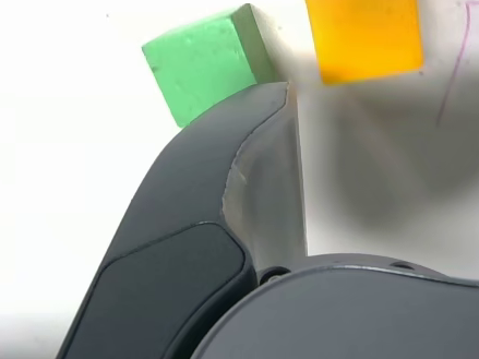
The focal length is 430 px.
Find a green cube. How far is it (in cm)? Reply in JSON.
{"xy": [204, 59], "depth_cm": 17.0}
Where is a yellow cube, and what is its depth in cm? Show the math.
Position in the image: (364, 20)
Edges: (312, 32), (418, 11)
Size in pixels = √((418 − 312)² + (32 − 11)²) = 108 px
Actual size ≈ 4.0 cm
Depth = focal length × actual size / size in pixels = 430 × 4.0 / 108 = 15.9 cm
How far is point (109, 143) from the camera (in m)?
0.236
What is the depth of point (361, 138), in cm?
22.3
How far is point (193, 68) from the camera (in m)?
0.172
